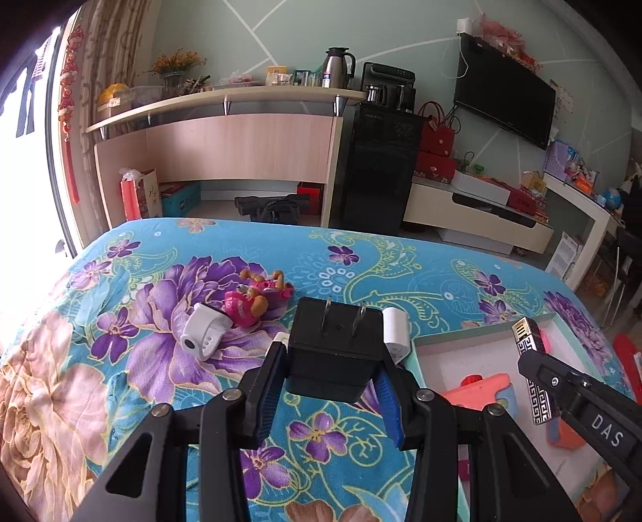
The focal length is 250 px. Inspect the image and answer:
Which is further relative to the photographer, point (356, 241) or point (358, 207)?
point (358, 207)

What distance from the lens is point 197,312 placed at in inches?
7.12

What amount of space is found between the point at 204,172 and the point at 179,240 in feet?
4.02

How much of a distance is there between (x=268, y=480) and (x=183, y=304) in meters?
0.20

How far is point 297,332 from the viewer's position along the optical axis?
9.9cm

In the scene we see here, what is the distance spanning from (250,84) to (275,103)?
0.21 metres

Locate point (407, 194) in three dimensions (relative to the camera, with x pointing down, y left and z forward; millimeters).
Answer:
(-467, -430, 1196)

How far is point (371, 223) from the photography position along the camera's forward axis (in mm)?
1299

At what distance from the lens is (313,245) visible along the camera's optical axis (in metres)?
0.36

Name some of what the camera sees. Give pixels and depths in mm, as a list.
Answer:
- flowered table (421,281): 324 mm

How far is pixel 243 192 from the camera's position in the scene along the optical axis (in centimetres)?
153.9

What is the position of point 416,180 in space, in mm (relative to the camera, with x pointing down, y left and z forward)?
(-574, -508, 1227)

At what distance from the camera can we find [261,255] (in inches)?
13.16

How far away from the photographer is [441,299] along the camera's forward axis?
0.992 feet

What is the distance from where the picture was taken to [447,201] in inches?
48.01

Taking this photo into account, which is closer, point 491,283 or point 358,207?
point 491,283

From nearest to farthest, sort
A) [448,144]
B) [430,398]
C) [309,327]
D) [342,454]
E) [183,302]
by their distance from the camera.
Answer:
[430,398]
[309,327]
[342,454]
[183,302]
[448,144]

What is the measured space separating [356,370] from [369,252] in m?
0.28
